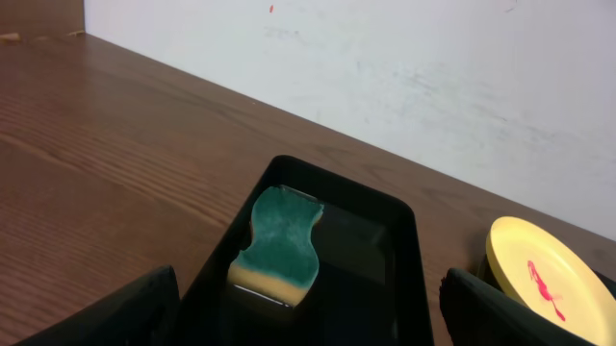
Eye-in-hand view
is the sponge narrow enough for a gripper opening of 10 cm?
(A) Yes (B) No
A
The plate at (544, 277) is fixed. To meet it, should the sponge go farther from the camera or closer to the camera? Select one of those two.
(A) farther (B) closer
A
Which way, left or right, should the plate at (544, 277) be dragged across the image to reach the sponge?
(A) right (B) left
B
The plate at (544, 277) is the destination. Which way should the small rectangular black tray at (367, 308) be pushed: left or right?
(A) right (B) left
A
